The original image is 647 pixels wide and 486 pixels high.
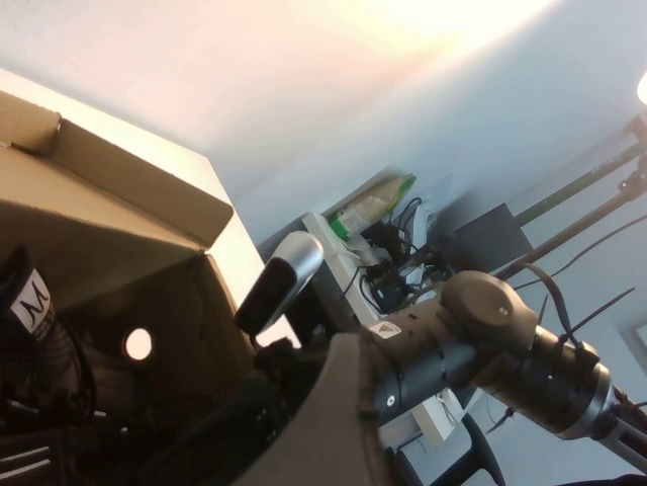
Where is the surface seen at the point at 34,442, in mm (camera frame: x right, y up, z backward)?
(-156, -102, -339)

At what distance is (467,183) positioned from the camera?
1.99m

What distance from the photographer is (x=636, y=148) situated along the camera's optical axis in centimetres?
247.2

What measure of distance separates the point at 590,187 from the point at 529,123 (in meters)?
0.96

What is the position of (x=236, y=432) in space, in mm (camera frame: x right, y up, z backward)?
(-43, -90, -314)

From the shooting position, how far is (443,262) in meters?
2.21

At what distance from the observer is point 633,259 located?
7.614 ft

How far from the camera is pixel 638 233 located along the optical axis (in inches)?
91.33

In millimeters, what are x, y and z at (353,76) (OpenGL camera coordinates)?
(54, 298, -1018)

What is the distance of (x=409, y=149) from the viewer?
1.46m

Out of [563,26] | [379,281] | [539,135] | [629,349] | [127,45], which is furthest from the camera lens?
[629,349]

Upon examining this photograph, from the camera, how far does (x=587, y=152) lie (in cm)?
248.2

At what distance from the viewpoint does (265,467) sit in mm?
67

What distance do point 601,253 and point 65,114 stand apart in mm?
2157

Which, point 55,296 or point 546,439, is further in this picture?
point 546,439

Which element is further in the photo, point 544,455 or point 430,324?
point 544,455

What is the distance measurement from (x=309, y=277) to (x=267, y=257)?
124.8cm

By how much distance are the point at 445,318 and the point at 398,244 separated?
1374mm

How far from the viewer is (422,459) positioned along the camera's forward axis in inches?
85.68

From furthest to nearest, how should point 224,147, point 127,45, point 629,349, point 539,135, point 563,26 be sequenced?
point 629,349
point 539,135
point 563,26
point 224,147
point 127,45

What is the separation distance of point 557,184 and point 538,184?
7.4 cm

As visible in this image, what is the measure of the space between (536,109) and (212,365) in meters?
1.44

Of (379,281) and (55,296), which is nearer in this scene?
(55,296)
